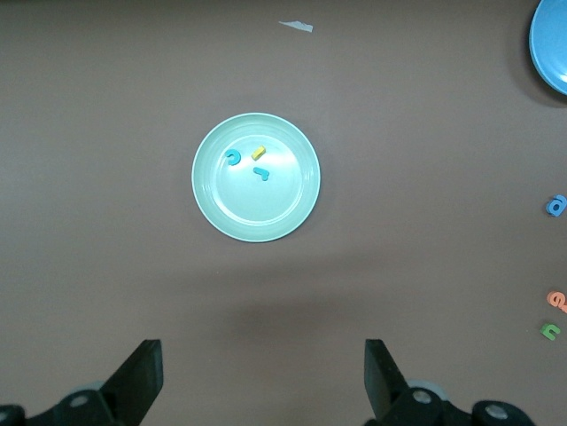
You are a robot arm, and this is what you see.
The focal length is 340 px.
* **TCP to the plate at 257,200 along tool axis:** 15.4 inches.
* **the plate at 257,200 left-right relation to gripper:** Left.
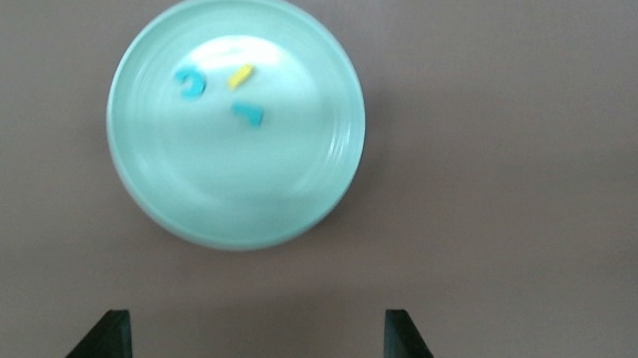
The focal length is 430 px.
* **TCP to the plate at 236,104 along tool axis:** 7.4 inches.
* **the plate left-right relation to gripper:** Left.
